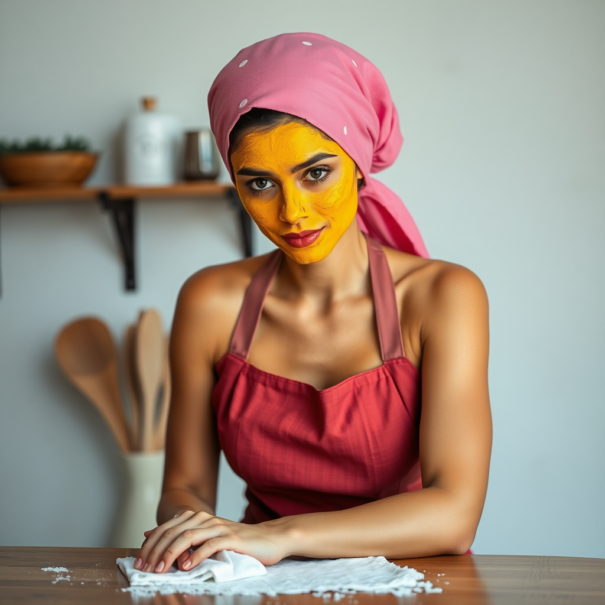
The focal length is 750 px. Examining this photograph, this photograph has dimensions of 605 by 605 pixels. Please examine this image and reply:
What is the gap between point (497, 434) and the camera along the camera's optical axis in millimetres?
2020

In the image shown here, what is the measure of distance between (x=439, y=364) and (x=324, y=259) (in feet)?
0.87

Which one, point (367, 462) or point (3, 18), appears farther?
point (3, 18)

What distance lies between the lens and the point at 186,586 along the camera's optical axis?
31.4 inches

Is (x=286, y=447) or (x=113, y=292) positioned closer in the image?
(x=286, y=447)

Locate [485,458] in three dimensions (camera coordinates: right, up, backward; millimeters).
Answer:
(252, -216, -1040)

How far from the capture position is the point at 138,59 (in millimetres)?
2125

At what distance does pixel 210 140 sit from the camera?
1.99m

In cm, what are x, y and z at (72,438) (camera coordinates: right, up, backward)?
(-68, -40, -223)

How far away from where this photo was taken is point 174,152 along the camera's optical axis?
6.77ft

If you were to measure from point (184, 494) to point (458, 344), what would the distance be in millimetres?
483

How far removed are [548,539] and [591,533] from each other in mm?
109

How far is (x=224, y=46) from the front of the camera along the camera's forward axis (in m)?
2.07

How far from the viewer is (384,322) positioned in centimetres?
119

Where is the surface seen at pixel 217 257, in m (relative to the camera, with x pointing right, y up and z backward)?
(-0.24, 0.13, -2.13)

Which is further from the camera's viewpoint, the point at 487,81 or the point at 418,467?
the point at 487,81

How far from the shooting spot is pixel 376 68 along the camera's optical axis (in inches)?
45.7

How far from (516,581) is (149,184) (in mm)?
1509

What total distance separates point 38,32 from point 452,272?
1.59m

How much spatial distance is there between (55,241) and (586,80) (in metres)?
1.53

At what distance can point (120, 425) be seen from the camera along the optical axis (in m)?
2.07
